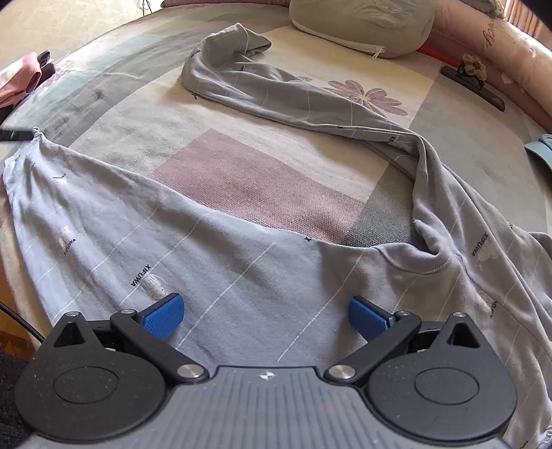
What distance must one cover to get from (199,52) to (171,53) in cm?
16.3

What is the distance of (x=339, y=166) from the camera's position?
0.217 meters

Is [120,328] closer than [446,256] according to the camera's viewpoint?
Yes

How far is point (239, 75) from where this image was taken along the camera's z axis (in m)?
0.292

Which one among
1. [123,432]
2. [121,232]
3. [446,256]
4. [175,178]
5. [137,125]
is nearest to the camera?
[123,432]

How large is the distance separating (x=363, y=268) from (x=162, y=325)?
12.2cm

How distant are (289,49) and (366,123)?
26.4cm

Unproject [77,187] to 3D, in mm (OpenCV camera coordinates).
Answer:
(-202, -53, 212)

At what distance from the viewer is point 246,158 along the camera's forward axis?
0.222m

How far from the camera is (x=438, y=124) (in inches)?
10.24

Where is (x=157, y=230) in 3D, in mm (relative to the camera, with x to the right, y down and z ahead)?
(-85, -6, 183)

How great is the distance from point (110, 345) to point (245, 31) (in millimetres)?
400

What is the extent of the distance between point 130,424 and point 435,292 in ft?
0.583

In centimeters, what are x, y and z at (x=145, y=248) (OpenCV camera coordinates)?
(-9.1, 0.8, 17.5)

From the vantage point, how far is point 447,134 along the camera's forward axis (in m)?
0.250

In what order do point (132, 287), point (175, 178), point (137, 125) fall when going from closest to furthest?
point (132, 287) < point (175, 178) < point (137, 125)

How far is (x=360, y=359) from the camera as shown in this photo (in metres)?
0.063

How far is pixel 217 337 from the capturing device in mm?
147

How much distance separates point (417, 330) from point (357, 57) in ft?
1.505

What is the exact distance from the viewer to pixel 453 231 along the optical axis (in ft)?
0.545

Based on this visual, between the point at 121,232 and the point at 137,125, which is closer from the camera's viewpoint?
the point at 121,232

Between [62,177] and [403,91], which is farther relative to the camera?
[403,91]

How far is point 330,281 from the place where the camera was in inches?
6.37
